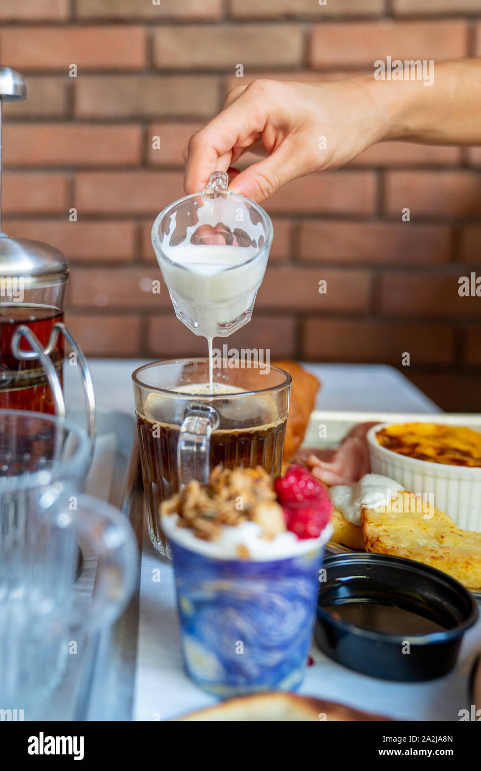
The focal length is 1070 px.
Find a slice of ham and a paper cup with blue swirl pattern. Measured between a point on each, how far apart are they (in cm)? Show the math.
Slice of ham: at (340, 458), depth ≈ 73.7 cm
Paper cup with blue swirl pattern: at (245, 614), depth ≈ 47.9 cm
Difference in the image plane ≈ 8.5 cm
Depth difference = 73.7 − 47.9 = 25.8 cm
Straight-line distance = √(difference in the image plane² + depth difference²) = √(8.5² + 25.8²) = 27.2 cm
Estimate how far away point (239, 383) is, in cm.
65.1
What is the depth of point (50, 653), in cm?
48.6
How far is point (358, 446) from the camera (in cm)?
74.7
